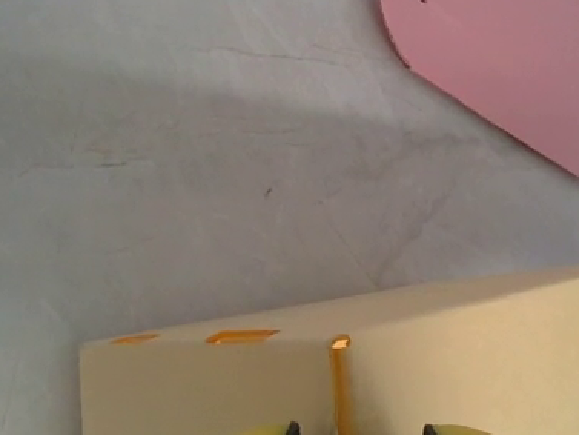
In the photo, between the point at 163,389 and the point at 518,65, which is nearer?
the point at 163,389

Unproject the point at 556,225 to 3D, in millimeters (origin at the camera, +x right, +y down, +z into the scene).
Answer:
(152, 4, 328)

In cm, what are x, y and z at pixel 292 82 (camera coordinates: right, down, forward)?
(0.2, -5.4, 24.4)

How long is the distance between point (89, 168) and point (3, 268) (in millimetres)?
39

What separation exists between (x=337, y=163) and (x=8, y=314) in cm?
13.2

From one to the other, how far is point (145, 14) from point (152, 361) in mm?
127

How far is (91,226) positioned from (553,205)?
0.830ft

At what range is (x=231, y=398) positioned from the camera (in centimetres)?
11.8

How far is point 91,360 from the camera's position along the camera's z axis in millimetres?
167

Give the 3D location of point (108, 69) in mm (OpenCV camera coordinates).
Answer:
(-58, -48, 204)

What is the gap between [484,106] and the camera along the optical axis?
0.307 meters

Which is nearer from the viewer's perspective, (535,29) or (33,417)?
(33,417)

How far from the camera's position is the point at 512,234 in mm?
305

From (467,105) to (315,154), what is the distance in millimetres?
102

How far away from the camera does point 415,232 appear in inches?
10.47

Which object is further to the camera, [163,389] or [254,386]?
[163,389]

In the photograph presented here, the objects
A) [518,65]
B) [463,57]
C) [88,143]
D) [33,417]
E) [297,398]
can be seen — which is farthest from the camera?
[518,65]

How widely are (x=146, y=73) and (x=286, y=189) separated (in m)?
0.064

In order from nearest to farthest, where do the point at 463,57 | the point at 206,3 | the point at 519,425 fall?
the point at 519,425
the point at 206,3
the point at 463,57

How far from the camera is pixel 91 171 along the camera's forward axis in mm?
194

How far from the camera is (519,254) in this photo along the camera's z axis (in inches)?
12.00

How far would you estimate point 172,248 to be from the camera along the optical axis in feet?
0.667

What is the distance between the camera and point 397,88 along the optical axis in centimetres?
27.7
